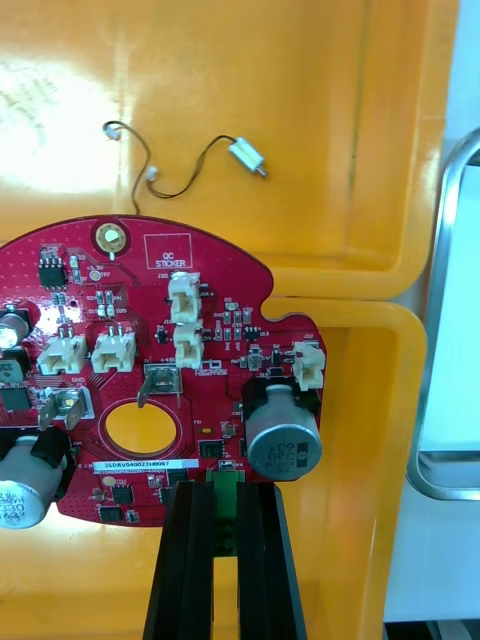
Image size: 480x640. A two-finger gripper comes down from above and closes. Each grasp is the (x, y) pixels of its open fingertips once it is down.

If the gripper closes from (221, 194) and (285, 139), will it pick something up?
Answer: Yes

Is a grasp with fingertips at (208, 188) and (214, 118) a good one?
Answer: No

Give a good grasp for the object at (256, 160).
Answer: [[232, 181], [265, 141]]

